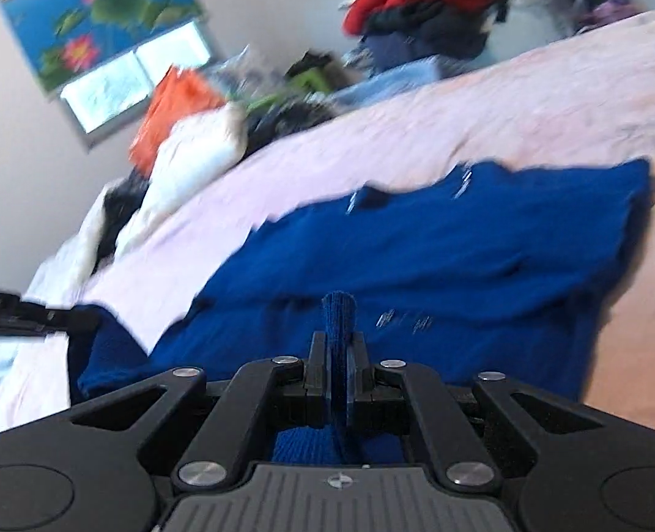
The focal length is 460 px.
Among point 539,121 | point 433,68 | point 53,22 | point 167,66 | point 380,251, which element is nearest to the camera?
point 380,251

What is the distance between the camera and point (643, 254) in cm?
22.8

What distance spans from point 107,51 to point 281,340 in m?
2.696

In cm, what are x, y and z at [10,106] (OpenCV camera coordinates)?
(-176.3, -84.0, 195.4)

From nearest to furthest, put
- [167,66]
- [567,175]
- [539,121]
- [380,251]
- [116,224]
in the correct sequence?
[567,175] → [380,251] → [539,121] → [116,224] → [167,66]

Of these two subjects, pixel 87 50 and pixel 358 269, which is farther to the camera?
pixel 87 50

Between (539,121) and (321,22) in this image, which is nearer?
(539,121)

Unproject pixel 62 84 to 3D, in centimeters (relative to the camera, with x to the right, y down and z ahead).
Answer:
(-153.8, -101.4, 214.7)

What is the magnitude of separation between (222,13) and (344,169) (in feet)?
9.154

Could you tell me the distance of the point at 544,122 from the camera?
45.1 centimetres

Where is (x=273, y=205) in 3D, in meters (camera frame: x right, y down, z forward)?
(-0.086, -0.095, 0.711)

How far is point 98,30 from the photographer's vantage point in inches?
88.50

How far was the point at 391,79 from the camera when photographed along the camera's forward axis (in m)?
1.146

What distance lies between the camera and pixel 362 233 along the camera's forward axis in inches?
17.16

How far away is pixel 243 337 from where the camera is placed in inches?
16.11

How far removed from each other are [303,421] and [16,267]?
100.49 inches

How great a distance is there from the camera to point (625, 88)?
15.88 inches

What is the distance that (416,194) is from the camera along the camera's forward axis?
1.524 feet

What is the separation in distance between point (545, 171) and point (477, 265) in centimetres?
13.2

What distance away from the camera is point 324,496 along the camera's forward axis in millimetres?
55

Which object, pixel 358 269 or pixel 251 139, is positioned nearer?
pixel 358 269

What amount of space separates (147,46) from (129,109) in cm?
45.4

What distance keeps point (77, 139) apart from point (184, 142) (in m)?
1.510
